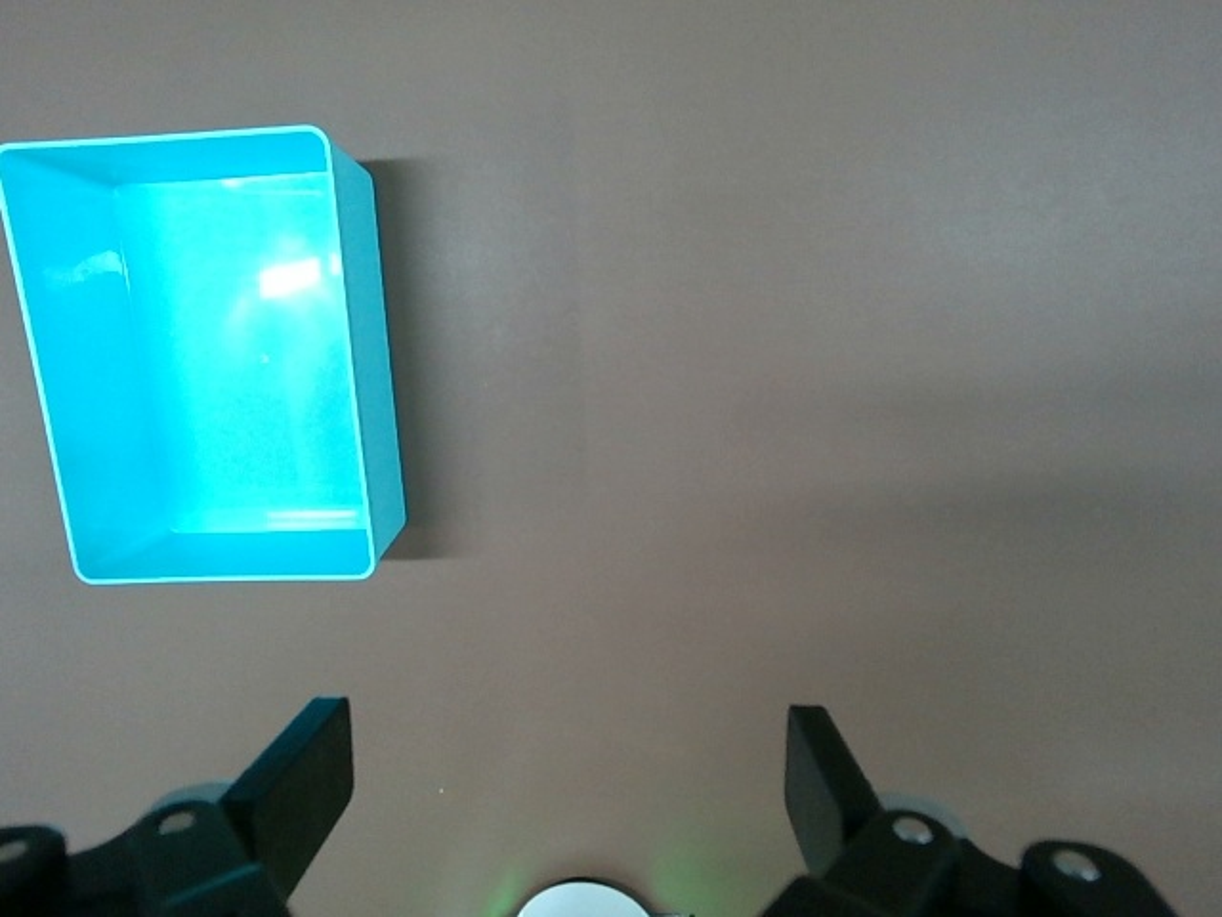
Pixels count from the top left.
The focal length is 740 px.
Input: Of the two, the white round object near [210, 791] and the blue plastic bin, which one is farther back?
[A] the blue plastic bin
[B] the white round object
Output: B
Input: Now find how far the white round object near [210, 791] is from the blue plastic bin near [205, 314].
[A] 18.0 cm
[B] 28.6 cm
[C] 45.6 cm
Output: C
